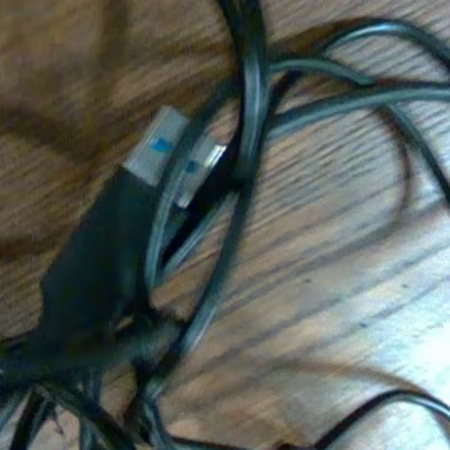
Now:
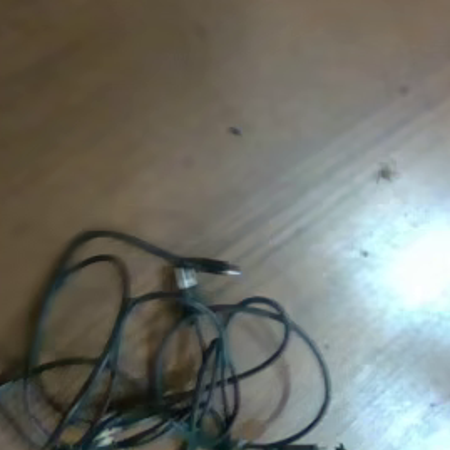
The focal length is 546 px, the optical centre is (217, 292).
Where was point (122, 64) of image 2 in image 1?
out of view
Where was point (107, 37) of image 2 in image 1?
out of view
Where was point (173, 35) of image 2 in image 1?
out of view
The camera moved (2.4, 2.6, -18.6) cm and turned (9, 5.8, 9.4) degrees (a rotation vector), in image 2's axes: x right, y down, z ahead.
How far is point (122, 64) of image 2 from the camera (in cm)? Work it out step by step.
Same point in image 1: out of view, so can't triangulate
Estimated depth ≈ 29.5 cm
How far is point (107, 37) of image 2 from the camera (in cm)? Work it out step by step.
Same point in image 1: out of view, so can't triangulate
Estimated depth ≈ 29.0 cm
